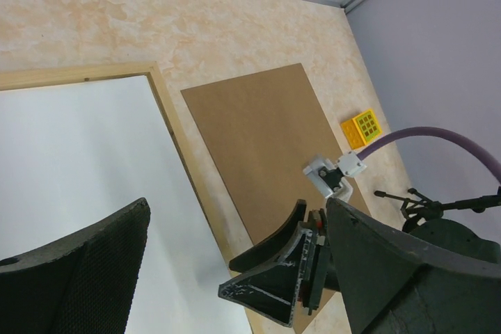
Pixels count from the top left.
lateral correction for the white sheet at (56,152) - left by 198 mm
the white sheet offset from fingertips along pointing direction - 140 mm
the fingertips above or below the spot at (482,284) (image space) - above
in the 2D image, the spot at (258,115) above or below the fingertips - above
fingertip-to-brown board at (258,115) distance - 385 mm
